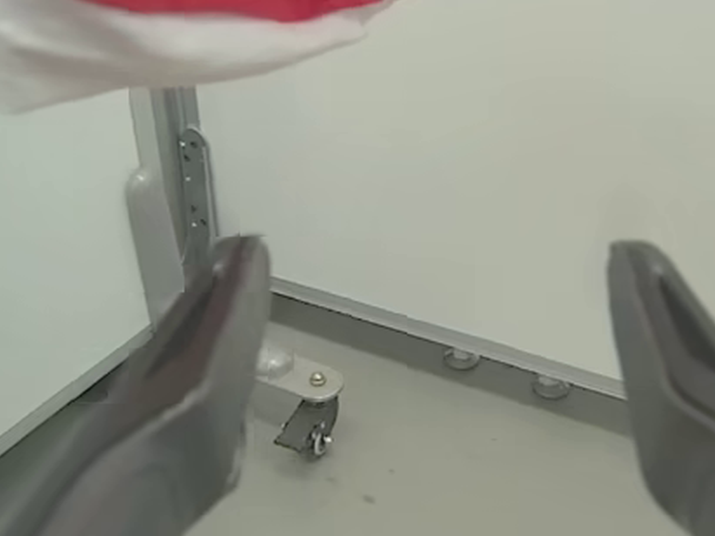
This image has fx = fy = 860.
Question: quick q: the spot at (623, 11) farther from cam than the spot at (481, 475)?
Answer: No.

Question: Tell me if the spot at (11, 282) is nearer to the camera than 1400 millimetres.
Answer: Yes.

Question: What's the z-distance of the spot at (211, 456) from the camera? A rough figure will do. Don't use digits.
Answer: Ninety millimetres.

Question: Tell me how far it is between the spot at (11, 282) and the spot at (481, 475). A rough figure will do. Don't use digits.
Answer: Four hundred forty-three millimetres.

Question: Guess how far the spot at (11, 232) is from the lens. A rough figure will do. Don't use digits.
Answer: Six hundred ninety-one millimetres.

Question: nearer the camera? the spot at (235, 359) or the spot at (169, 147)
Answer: The spot at (235, 359).

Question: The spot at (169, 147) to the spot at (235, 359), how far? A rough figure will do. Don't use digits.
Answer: Eight hundred twenty-seven millimetres.

